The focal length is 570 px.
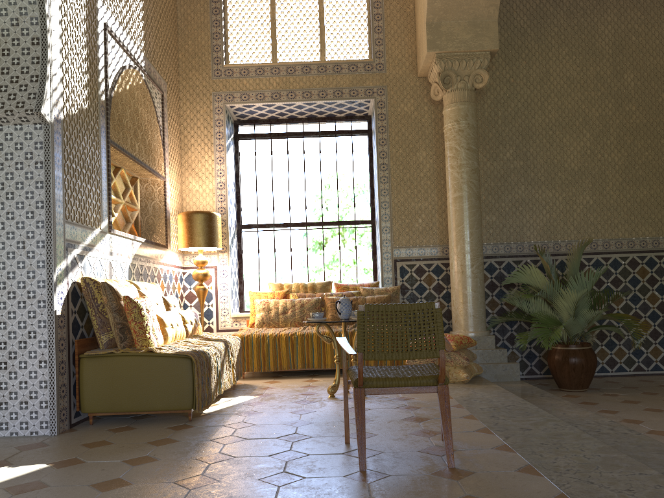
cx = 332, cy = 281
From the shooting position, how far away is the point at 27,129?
5.74m

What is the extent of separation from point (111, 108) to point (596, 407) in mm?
7599

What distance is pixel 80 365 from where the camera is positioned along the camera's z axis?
19.9 feet

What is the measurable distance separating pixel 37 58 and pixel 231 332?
5958 mm

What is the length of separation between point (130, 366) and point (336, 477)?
2.98m

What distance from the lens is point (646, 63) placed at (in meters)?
10.7

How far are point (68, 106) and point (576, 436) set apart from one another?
19.8ft

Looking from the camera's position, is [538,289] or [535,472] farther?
[538,289]

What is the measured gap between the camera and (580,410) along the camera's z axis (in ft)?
22.5

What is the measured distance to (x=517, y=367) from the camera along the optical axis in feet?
30.6

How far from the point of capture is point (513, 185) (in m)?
10.7

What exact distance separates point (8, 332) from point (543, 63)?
992cm

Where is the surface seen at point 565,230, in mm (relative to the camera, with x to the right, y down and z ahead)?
(4333, -940, 10671)

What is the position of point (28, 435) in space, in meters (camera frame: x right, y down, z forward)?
(-2.98, 1.52, 5.65)

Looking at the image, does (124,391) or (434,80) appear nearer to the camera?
(124,391)

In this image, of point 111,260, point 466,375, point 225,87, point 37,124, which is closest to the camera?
point 37,124

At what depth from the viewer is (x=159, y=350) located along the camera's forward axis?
613cm

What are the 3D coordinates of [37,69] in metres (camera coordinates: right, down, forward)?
(-2.93, -2.10, 5.72)

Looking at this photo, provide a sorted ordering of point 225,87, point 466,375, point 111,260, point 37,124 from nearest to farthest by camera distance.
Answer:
point 37,124
point 111,260
point 466,375
point 225,87

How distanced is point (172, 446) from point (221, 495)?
1.49 metres

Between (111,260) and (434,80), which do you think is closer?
(111,260)

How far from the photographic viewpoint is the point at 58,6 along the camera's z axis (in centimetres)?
605

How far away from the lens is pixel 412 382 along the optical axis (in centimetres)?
437
